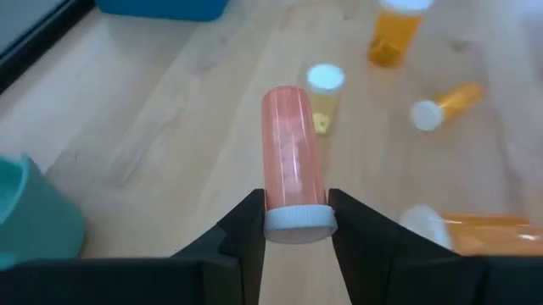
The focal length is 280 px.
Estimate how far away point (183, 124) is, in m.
0.258
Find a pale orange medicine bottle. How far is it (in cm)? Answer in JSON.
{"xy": [299, 216], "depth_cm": 8.4}
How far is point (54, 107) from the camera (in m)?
0.275
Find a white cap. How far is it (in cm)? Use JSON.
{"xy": [325, 75], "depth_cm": 19.9}
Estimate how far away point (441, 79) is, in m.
0.276
